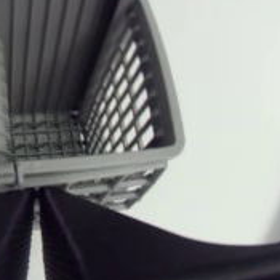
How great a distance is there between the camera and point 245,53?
0.315 m

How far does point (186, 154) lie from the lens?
0.252 meters

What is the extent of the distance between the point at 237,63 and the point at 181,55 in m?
0.055

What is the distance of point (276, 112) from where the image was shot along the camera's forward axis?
297 millimetres

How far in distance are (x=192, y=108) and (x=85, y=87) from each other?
95 mm

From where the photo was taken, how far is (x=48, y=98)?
211mm

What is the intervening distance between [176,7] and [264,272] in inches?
11.77

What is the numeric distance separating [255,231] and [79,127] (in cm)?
14.3

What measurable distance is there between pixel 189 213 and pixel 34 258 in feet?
0.333

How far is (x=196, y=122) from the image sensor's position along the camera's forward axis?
266 millimetres

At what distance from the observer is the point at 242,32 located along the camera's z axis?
1.072 feet

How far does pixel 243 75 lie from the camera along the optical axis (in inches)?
11.91

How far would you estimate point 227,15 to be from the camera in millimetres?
332

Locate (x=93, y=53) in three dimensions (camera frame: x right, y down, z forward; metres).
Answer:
(-0.024, -0.045, 0.186)

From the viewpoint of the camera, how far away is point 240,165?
26.3 centimetres

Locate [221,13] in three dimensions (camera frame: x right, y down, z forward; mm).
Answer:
(83, -116, 329)

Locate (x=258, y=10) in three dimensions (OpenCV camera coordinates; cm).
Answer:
(13.1, -12.8, 35.3)
